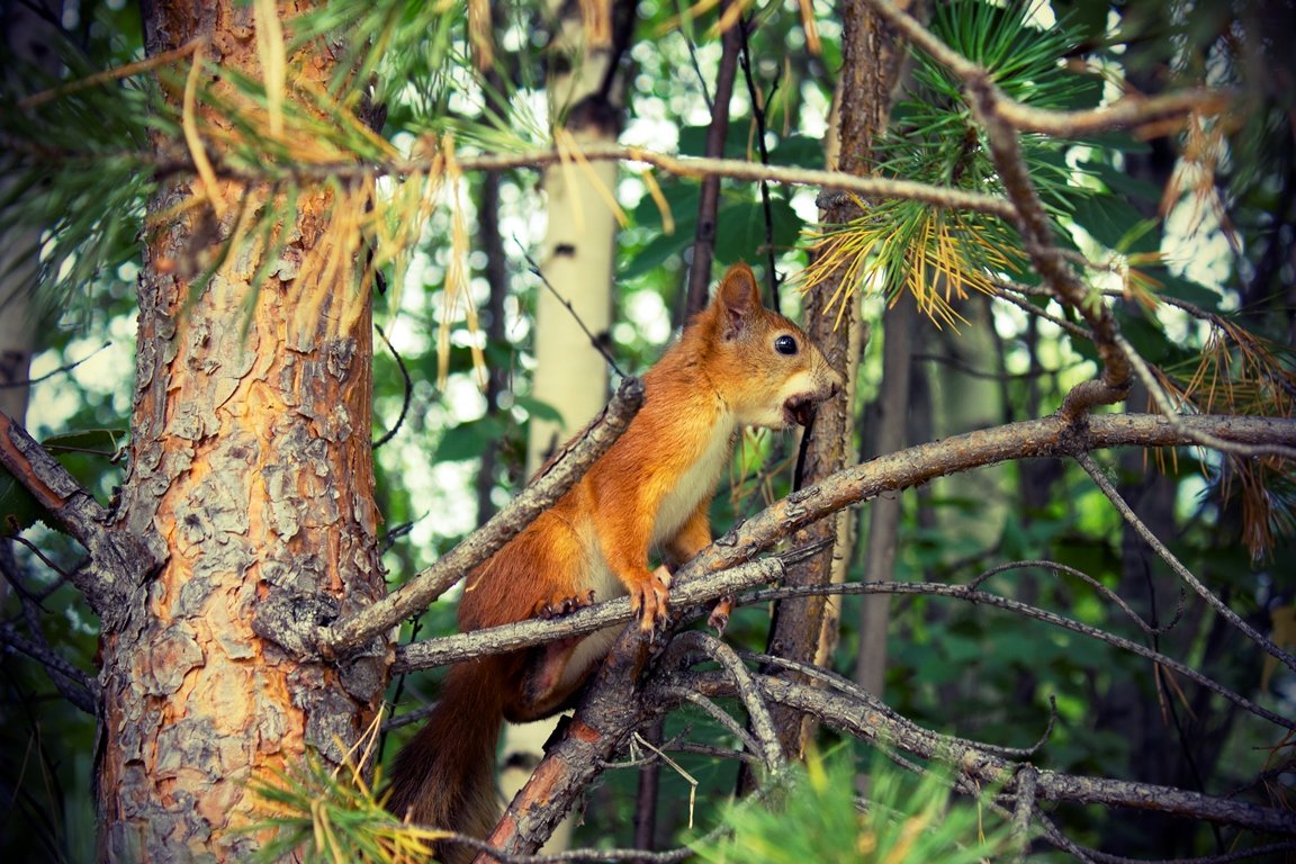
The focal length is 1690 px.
Between the thin branch at (622, 153) and the thick branch at (847, 493), the lens is nearest to the thin branch.
The estimated length of the twig at (583, 617) is 0.148 m.
The width of the twig at (583, 617) is 0.009 m.
